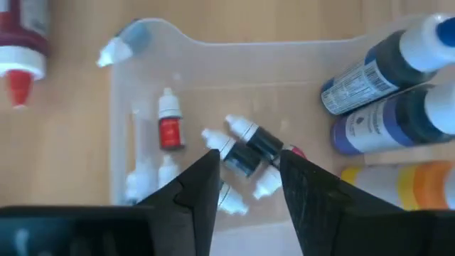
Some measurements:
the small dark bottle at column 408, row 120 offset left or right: 9.2 cm right
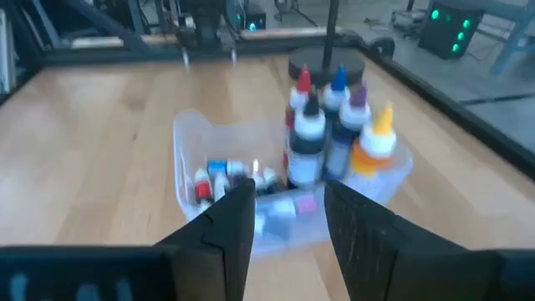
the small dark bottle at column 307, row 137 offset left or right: 2.6 cm right
